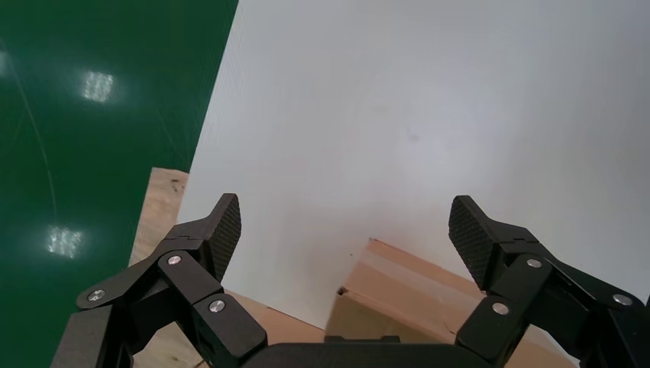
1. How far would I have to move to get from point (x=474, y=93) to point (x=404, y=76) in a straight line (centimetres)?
9.1 centimetres
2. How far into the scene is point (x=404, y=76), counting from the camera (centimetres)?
43.0 centimetres
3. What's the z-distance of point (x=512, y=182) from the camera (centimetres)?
41.9 centimetres
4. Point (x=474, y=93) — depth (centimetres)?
42.1 centimetres
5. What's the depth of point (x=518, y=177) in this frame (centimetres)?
41.8 centimetres
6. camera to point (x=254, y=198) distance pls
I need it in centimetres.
45.5 centimetres
